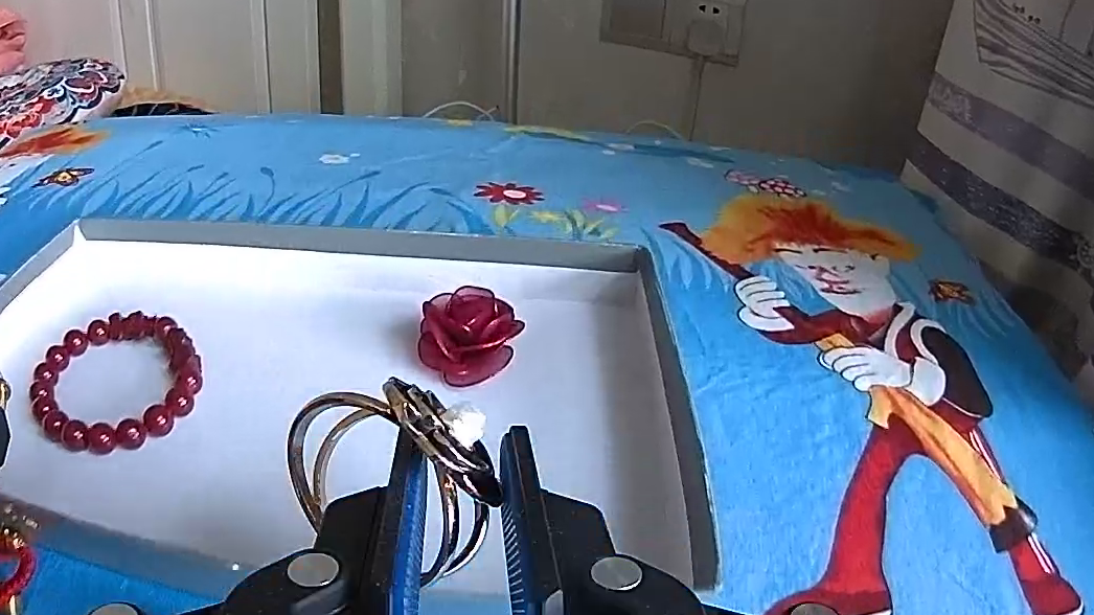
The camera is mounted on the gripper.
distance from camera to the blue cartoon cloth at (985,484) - 19.7 cm.
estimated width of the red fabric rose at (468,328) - 4.0 cm.
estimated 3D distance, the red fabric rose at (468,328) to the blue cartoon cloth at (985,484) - 23.6 cm.
